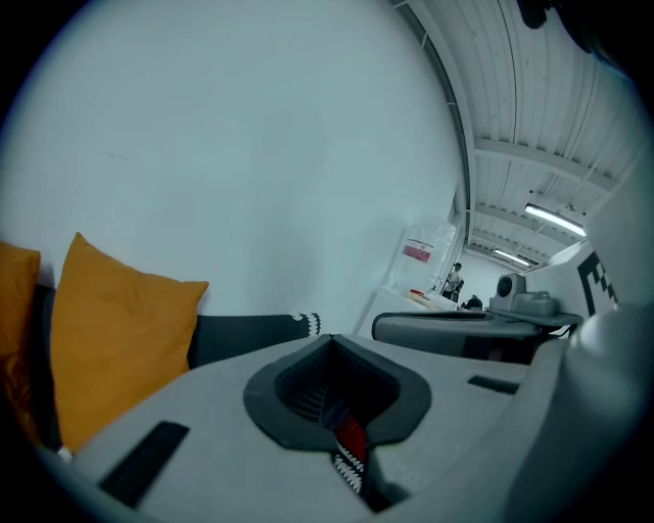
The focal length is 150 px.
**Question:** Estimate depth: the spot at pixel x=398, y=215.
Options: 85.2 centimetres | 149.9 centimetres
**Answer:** 85.2 centimetres

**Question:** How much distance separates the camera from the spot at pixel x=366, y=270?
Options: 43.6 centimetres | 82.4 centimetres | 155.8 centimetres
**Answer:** 82.4 centimetres

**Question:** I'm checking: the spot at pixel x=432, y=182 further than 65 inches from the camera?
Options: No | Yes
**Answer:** No

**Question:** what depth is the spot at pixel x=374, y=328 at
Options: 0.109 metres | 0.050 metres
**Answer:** 0.109 metres

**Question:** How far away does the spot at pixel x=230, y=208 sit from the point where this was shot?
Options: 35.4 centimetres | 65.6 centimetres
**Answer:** 35.4 centimetres

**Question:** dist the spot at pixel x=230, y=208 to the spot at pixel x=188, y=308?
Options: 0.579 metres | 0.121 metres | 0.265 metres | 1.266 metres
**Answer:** 0.265 metres

